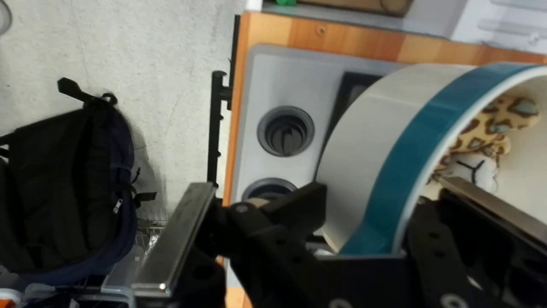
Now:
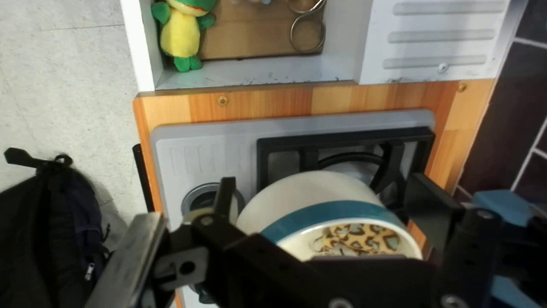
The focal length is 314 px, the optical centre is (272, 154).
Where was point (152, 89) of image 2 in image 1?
[259, 9]
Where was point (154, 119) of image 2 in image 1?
[255, 36]
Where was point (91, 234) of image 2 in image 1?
[123, 173]
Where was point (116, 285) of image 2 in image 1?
on the gripper
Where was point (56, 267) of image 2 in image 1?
[87, 196]
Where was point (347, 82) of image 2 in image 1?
[437, 38]
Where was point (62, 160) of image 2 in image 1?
[108, 98]
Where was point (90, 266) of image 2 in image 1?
[119, 201]
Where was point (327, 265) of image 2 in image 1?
on the gripper
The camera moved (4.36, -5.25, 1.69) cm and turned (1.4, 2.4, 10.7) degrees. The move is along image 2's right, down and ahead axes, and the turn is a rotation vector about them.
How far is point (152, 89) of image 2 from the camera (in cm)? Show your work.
Same point in image 1: (259, 9)
Lens distortion: small
Without the rotation = (259, 9) rotated by (-1.4, -2.4, -10.7) degrees = (220, 24)
Parallax in x = 220 - 152 = 68 px
Pixels from centre = 220 - 272 = -52 px
Depth = (focal length * move right - pixels from centre * move ahead) / parallax = (314 * 4.36 - (-52) * 1.69) / 68 = (1369.04 - (-87.88)) / 68 = 1456.92 / 68 = 21.4 cm
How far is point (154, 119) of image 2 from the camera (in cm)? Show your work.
Same point in image 1: (255, 36)
Lens distortion: small
Without the rotation = (255, 36) rotated by (-1.4, -2.4, -10.7) degrees = (221, 51)
Parallax in y = 51 - 119 = -68 px
Pixels from centre = 51 - 154 = -103 px
Depth = (focal length * move down - pixels from centre * move ahead) / parallax = (314 * (-5.25) - (-103) * 1.69) / (-68) = (-1648.5 - (-174.07)) / (-68) = -1474.43 / (-68) = 21.7 cm
